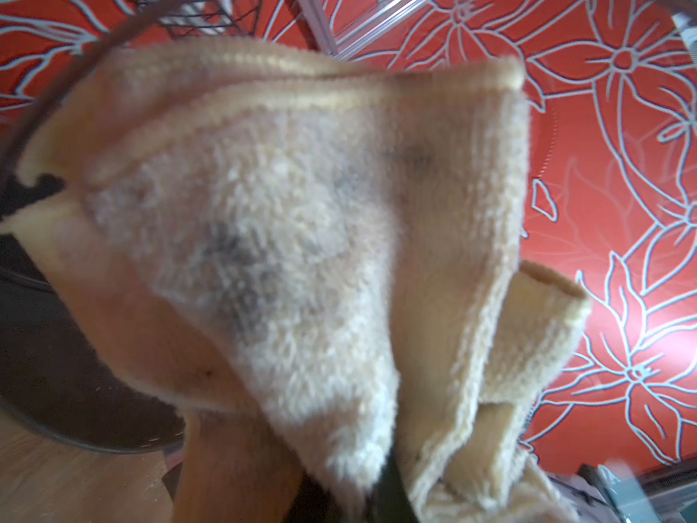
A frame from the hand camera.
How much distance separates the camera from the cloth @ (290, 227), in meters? 0.053 meters
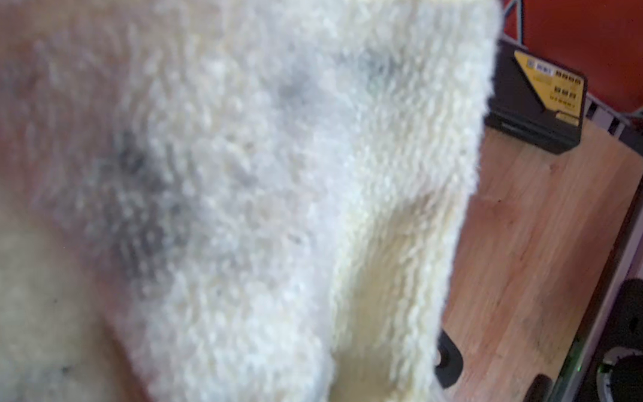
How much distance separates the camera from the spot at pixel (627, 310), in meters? 0.440 meters
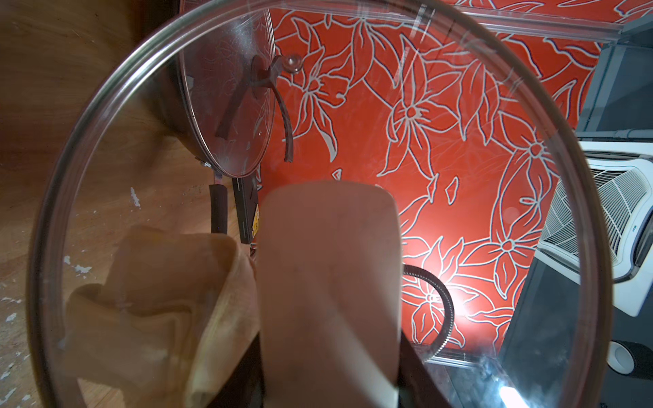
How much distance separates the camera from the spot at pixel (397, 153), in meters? 0.690 meters
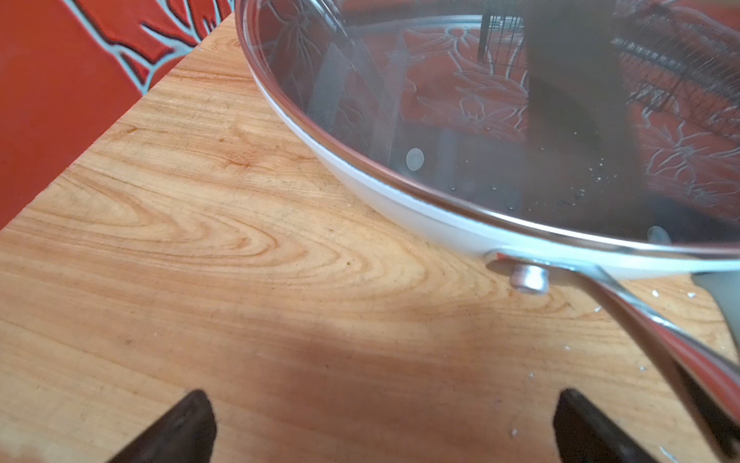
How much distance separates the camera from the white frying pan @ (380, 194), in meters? 0.103 meters
